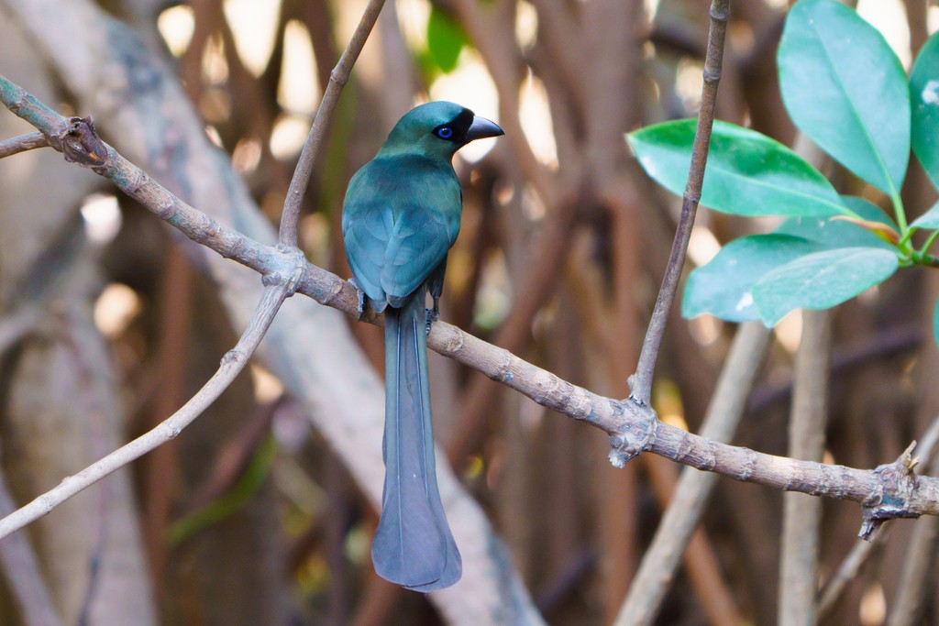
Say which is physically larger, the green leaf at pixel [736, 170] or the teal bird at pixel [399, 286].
teal bird
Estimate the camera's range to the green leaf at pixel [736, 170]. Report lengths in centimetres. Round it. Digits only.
79
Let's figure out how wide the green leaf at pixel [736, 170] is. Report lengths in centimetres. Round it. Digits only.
5
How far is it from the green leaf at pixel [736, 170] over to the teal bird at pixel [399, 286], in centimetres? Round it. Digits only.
21
